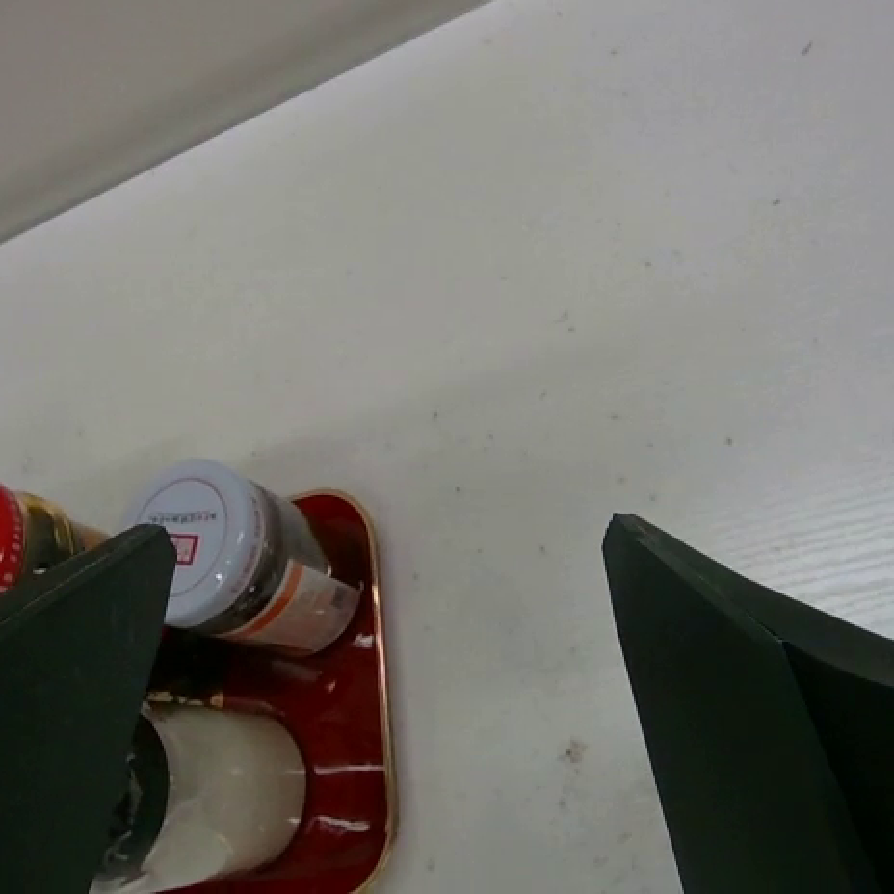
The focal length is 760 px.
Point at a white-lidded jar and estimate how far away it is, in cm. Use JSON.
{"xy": [251, 577], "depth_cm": 26.8}
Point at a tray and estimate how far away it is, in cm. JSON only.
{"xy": [328, 696], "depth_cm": 33.0}
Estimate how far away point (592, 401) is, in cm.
33.8
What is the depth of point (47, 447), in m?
0.47
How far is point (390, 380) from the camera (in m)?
0.39
